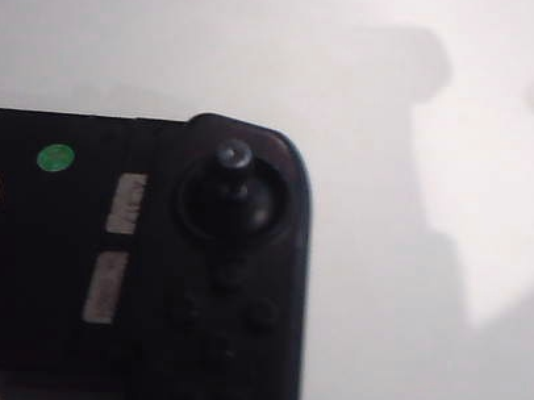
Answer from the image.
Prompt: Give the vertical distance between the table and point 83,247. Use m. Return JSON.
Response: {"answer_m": 0.03}

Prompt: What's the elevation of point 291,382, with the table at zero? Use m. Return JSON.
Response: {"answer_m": 0.04}

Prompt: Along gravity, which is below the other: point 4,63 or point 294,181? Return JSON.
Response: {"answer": "point 4,63"}

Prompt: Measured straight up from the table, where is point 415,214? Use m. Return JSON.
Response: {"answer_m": 0.00}

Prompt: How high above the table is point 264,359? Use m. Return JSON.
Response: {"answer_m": 0.04}

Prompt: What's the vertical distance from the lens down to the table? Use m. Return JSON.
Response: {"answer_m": 0.18}

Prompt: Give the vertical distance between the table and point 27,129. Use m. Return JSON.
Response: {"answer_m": 0.03}

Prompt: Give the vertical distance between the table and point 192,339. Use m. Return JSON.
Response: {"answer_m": 0.04}

